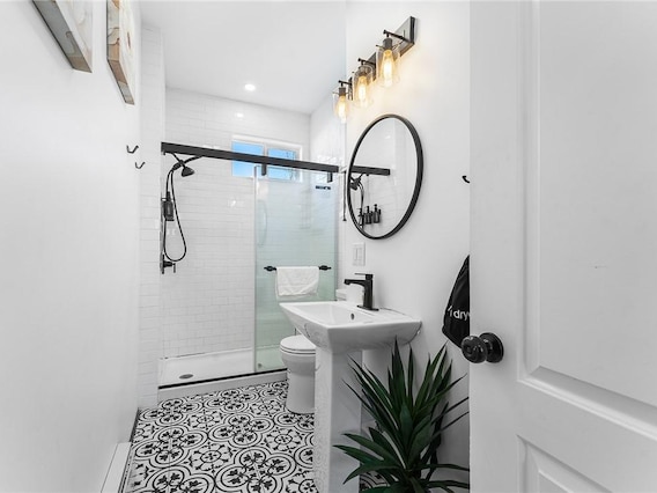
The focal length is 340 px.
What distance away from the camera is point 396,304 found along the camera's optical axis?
1763mm

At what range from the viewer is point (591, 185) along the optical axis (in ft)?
1.74

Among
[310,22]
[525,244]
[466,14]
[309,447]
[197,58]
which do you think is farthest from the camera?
[197,58]

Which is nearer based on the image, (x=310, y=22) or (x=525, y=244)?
(x=525, y=244)

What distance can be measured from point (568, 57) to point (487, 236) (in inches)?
13.0

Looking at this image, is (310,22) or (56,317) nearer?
(56,317)

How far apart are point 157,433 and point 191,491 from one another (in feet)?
2.13

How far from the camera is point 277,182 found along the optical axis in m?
2.88

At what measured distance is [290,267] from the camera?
9.49 feet

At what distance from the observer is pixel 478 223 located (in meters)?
0.73

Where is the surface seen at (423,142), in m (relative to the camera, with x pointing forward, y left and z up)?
(1.59, -0.45, 0.49)

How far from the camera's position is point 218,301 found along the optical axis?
11.5ft

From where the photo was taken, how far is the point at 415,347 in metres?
1.61

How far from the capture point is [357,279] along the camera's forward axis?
2.06 m

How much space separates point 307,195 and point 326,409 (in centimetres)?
187

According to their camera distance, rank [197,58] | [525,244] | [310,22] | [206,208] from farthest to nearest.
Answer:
[206,208] > [197,58] > [310,22] > [525,244]

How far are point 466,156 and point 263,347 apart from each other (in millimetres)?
2278

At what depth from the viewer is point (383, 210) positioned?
6.12ft

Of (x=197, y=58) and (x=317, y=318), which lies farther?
(x=197, y=58)

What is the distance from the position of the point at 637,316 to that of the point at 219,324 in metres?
3.49

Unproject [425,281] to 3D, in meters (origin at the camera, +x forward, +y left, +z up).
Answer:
(1.57, -0.45, -0.16)

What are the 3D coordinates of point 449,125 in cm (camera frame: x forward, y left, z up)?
(145, -51, 52)

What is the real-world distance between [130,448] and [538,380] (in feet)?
6.10
